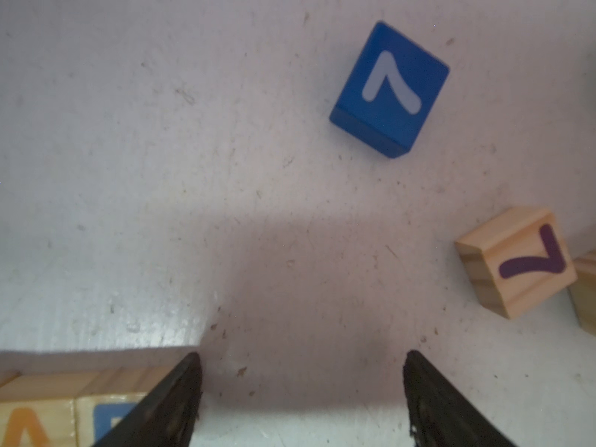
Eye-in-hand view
1. How far does the arm still need to advance before the fingertips are even with the block seen at (396, 79)?
A: 5.4 cm
B: 3.2 cm
B
2. gripper cam: up or down to line up with the block seen at (396, 79)?
A: up
B: down
A
3. How far does the block seen at (396, 79) sit to either side of the jaws?
A: right: 2.9 cm
B: left: 2.9 cm
A
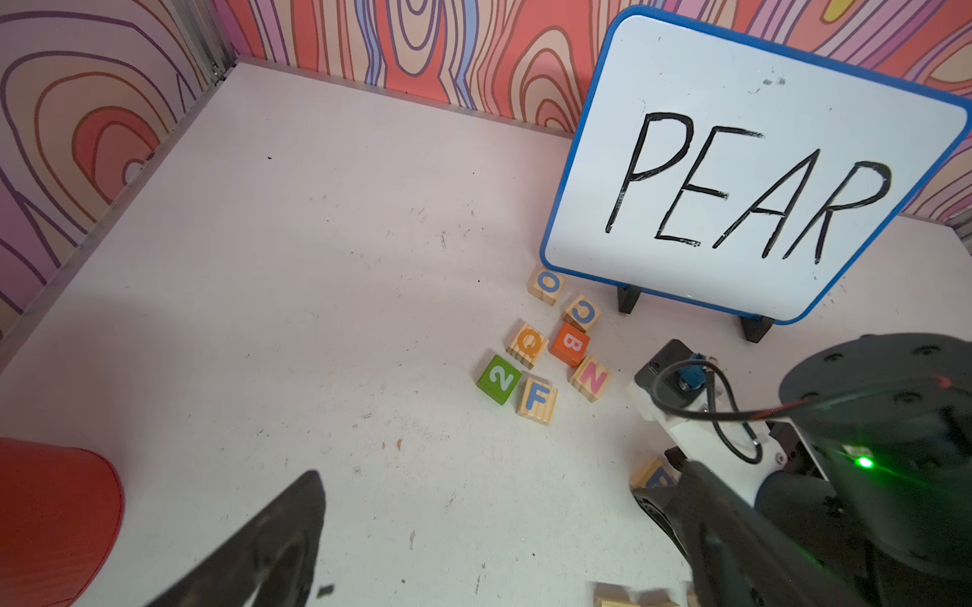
4. How far does the arm still need to advance before the fingertips are even with the whiteboard seen at (757, 115)?
A: 36.2 cm
B: 53.3 cm
C: 24.6 cm
D: 78.5 cm
C
5. gripper cam: up or down to line up with the whiteboard seen at (757, 115)?
A: down
B: up
B
6. How far does the block seen at (497, 382) sit to either side of the jaws?
right: 0.9 cm
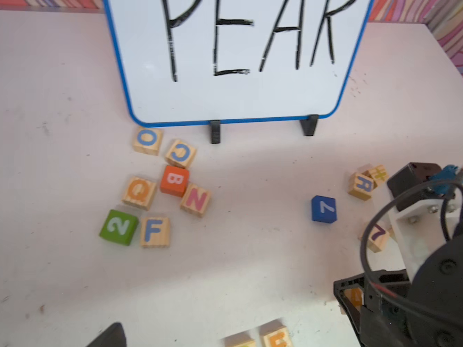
7. How far does the arm still need to advance before the fingertips are even with the block seen at (122, 223)?
A: 8.9 cm
B: 15.6 cm
C: 5.1 cm
B
8. gripper cam: up or down to line up with the whiteboard seen at (200, 68)?
A: up
B: down
A
9. How far does the whiteboard seen at (200, 68) sit to either side of the jaws?
A: left: 4.4 cm
B: right: 4.4 cm
A
